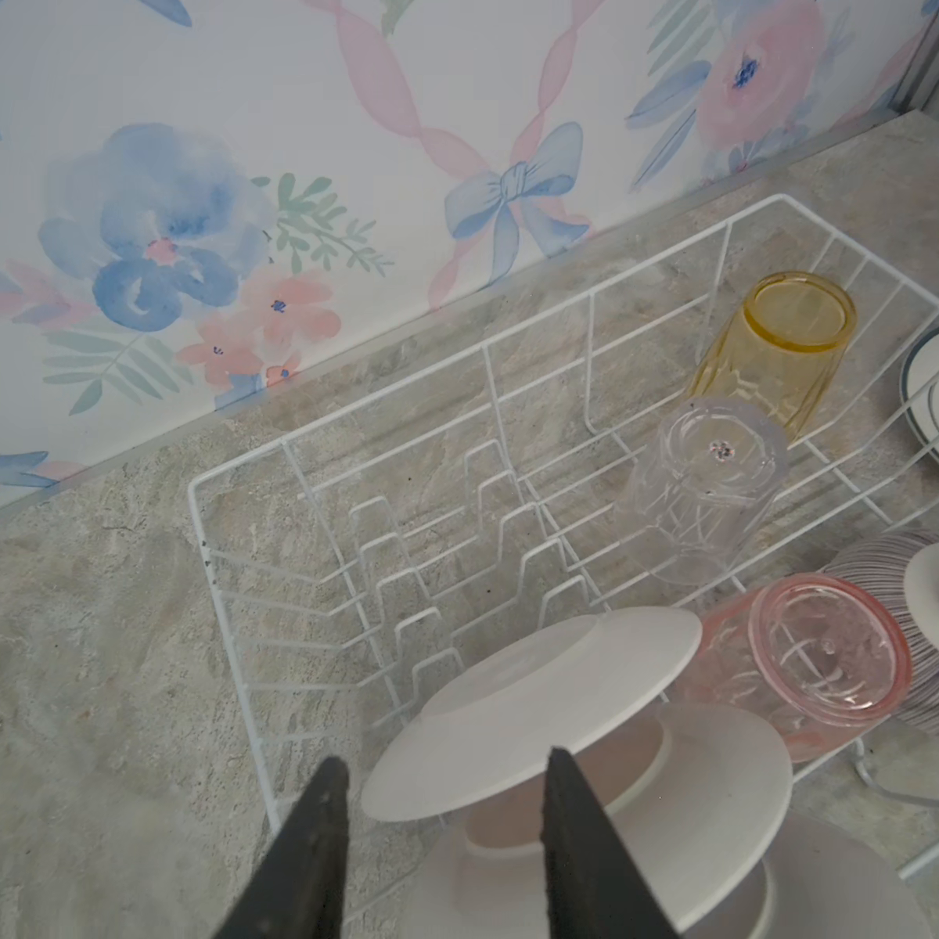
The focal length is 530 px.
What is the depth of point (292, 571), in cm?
40.8
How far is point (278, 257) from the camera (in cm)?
44.0
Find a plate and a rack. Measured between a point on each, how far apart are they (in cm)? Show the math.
Plate: at (566, 682), depth ~ 20.7 cm
Rack: at (404, 536), depth ~ 40.9 cm
Difference across the image ~ 8.3 cm
Depth difference = 40.9 - 20.7 = 20.2 cm
Total distance = sqrt(difference across the image**2 + depth difference**2) = sqrt(8.3**2 + 20.2**2) = 21.8 cm
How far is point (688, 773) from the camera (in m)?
0.199
